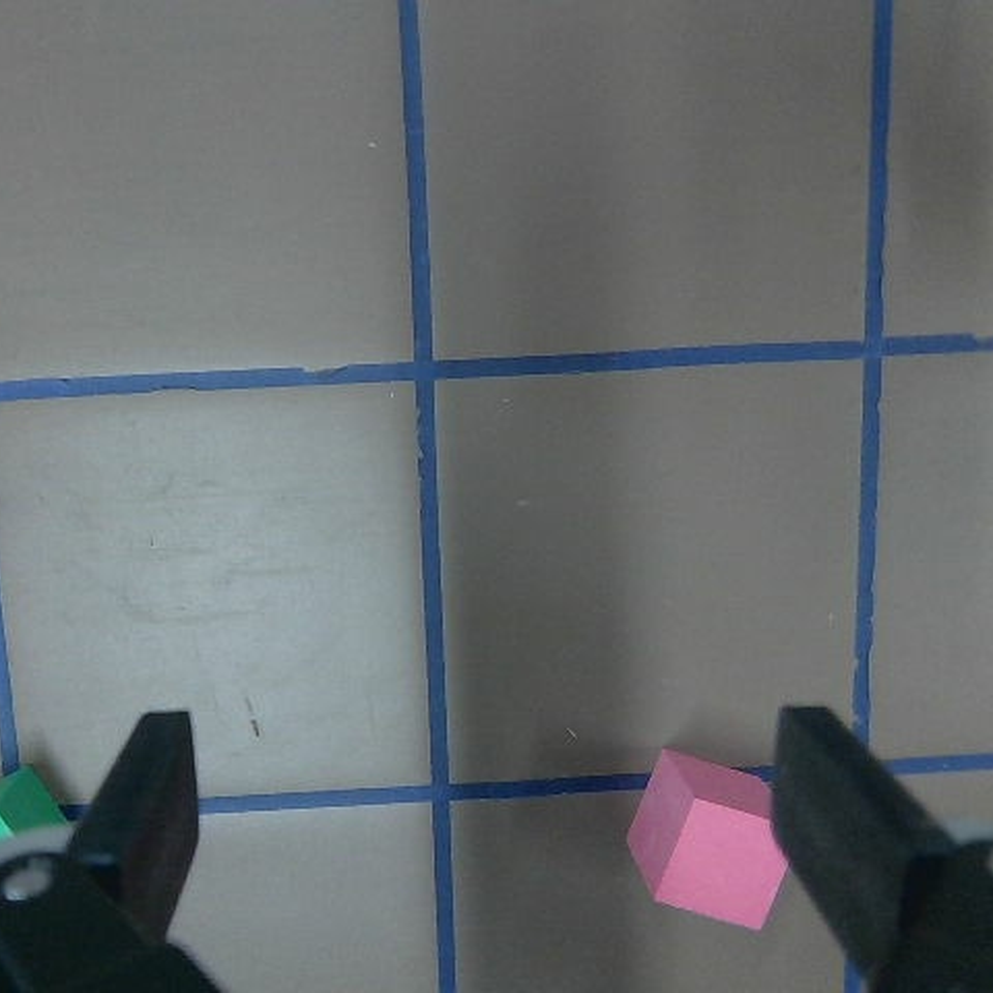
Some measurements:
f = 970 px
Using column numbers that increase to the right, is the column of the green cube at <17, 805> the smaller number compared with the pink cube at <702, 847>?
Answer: yes
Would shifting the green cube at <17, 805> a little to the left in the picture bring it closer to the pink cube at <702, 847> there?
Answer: no
